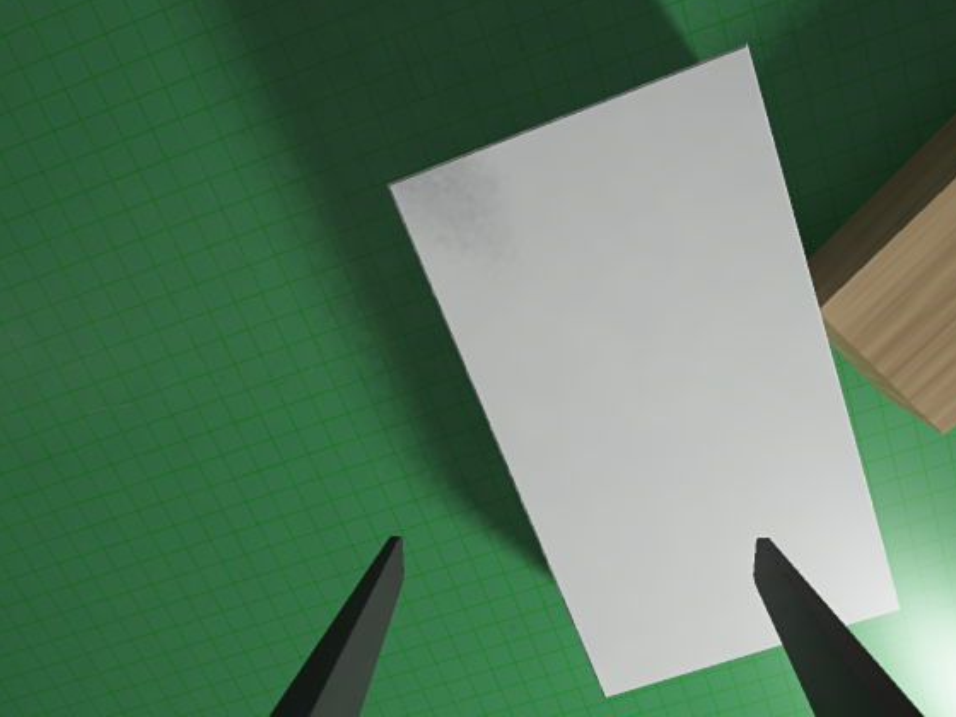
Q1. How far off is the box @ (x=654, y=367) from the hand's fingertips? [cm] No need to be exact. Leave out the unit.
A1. 5

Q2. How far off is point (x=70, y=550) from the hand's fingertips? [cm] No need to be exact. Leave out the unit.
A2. 21

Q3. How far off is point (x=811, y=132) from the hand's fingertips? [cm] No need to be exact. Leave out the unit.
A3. 14

